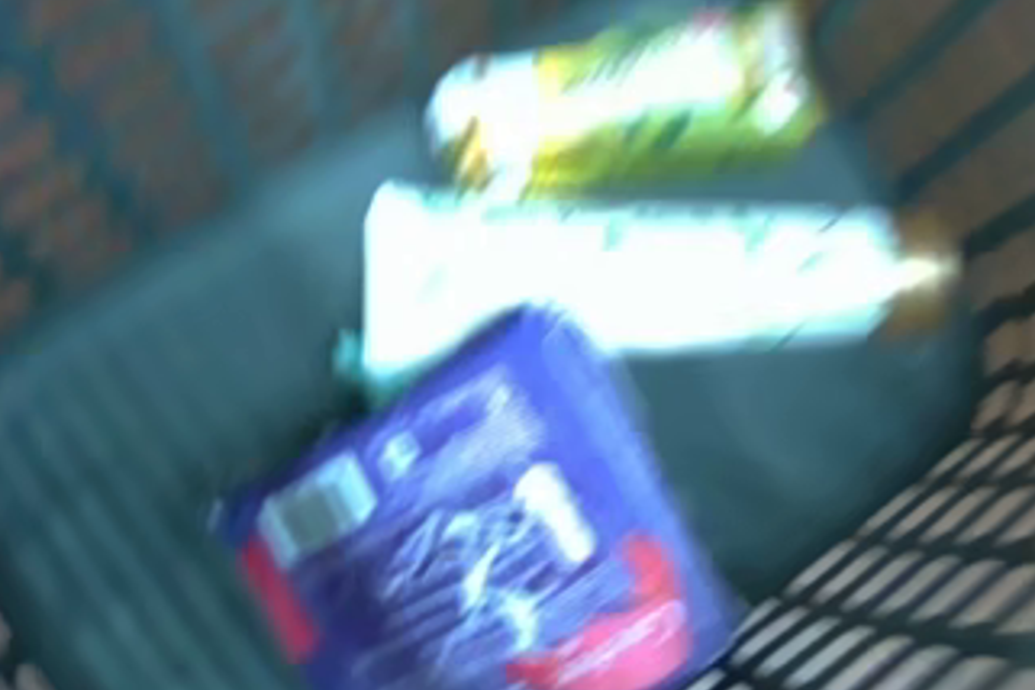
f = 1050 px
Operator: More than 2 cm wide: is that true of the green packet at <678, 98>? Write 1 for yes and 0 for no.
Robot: 1
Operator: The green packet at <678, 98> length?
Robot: 14.5 cm
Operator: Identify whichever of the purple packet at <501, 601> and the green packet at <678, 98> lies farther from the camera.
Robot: the green packet
